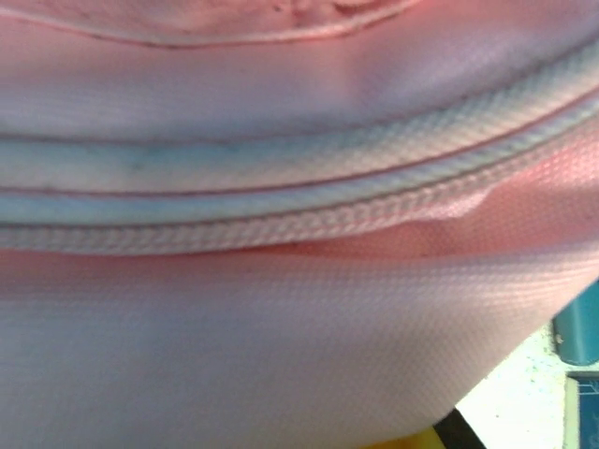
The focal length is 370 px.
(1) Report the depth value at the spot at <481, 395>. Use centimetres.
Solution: About 23.7 centimetres
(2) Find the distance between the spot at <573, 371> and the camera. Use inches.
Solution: About 10.5 inches
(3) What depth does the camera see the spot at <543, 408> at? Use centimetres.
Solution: About 25.4 centimetres
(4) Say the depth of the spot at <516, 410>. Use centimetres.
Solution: About 24.6 centimetres
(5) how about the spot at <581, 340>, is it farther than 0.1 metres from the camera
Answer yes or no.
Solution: Yes
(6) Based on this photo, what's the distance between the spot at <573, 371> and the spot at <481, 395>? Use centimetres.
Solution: About 8.8 centimetres
